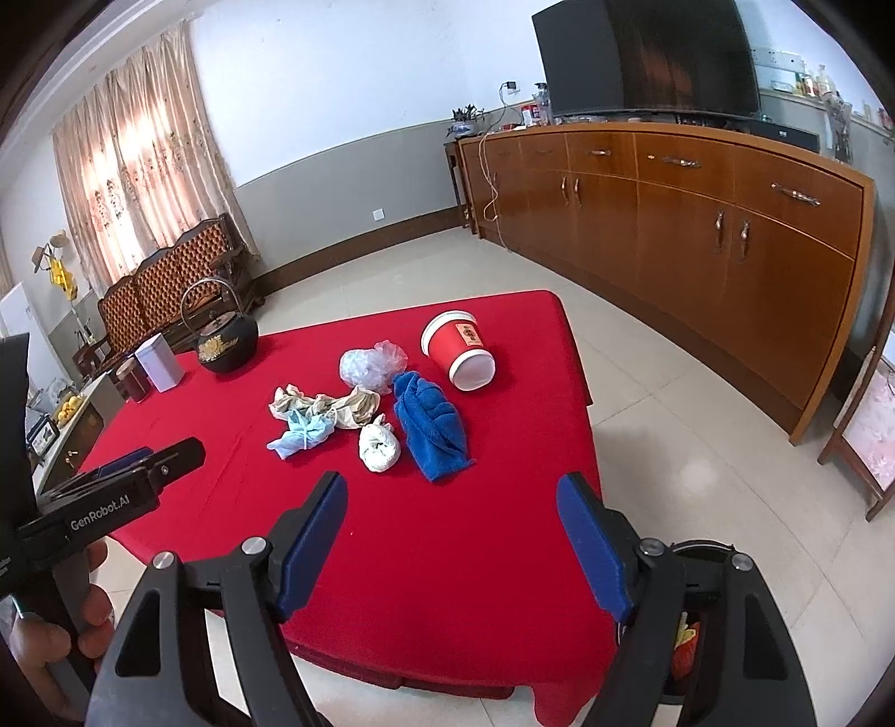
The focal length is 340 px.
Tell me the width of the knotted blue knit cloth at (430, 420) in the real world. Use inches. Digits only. 2.1
